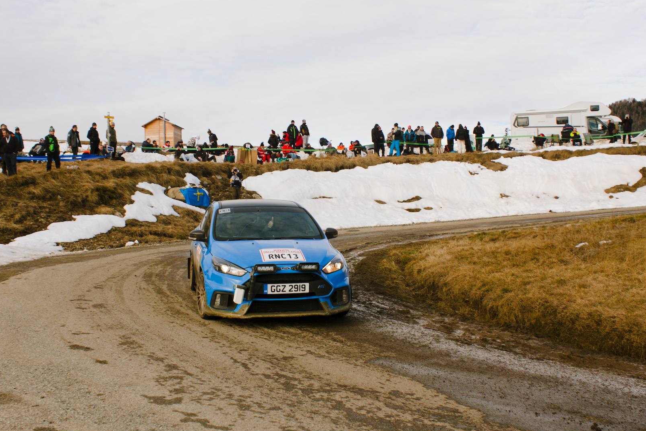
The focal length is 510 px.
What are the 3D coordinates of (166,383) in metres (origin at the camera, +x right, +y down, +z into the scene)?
(-1.30, 1.40, 4.17)

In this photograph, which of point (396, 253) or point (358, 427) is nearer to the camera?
point (358, 427)

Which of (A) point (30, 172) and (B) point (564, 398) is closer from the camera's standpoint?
(B) point (564, 398)

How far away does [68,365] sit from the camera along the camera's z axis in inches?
179

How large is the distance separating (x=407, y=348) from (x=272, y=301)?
5.48ft

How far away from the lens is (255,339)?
5.64 m

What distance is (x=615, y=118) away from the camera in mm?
39686

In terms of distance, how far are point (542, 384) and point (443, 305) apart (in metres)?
3.23

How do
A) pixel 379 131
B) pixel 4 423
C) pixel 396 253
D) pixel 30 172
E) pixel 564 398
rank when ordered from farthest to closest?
pixel 379 131
pixel 30 172
pixel 396 253
pixel 564 398
pixel 4 423

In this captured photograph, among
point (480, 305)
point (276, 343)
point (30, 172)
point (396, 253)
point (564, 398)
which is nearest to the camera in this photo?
point (564, 398)

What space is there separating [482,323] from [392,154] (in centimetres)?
2593

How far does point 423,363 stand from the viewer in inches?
195

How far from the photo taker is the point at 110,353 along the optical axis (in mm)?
4917

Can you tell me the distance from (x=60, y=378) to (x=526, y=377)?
4108mm

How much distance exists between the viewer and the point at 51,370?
439 centimetres

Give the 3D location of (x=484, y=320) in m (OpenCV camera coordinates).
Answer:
(2.19, 1.42, 6.84)

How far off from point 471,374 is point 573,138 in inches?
1352

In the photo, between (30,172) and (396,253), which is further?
(30,172)

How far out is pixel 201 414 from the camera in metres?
3.57

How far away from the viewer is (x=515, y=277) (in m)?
7.83

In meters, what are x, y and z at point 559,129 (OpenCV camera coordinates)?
(17.16, -6.22, 37.10)

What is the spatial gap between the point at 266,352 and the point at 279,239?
6.94ft

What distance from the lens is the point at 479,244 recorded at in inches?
441
